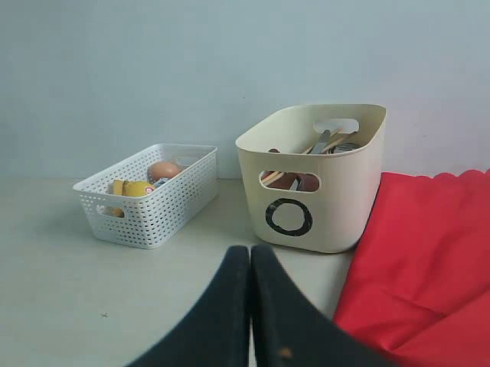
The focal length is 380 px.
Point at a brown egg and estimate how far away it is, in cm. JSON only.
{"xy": [161, 170], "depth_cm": 71.3}
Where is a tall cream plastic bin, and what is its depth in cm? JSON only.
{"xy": [324, 221], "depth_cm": 46.5}
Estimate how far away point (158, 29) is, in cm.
69.2
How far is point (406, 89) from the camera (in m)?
0.61
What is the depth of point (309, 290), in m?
0.43
